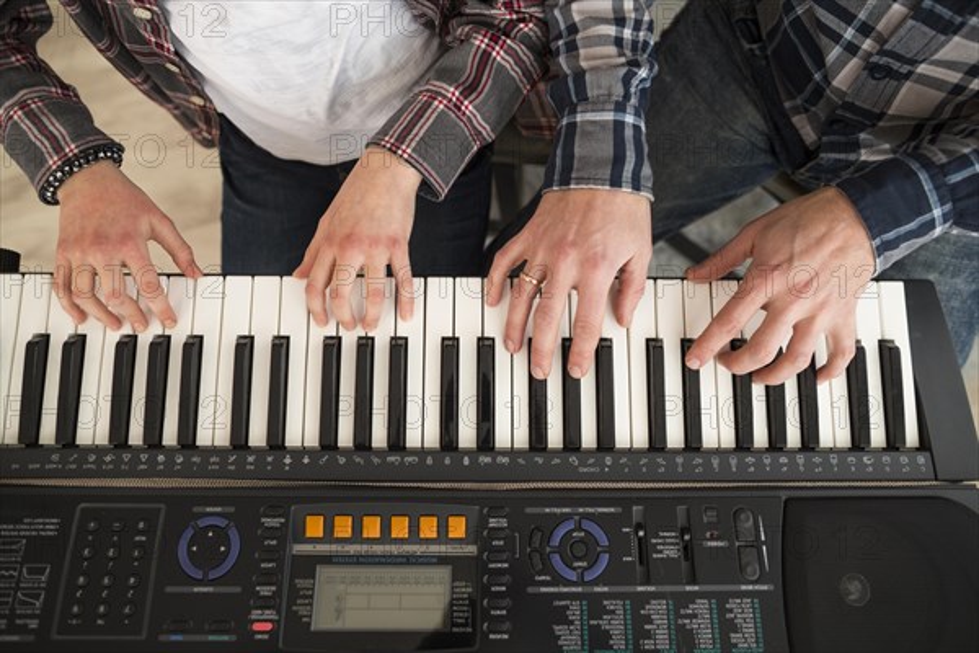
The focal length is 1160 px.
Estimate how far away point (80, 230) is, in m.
0.913
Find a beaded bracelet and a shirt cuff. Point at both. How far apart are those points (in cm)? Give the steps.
Beaded bracelet: at (77, 165), depth ≈ 93.8 cm
Shirt cuff: at (899, 204), depth ≈ 92.2 cm
Offset across the image ≈ 66.0 cm
Depth offset = 93.8 - 92.2 = 1.6 cm
Straight-line distance = √(offset across the image² + depth offset²) = √(66.0² + 1.6²) = 66.0 cm
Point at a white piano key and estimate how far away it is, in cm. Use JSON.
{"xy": [227, 351], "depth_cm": 88.1}
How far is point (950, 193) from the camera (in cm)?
93.8
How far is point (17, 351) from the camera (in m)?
0.881
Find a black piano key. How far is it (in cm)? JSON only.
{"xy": [278, 394], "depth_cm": 86.7}
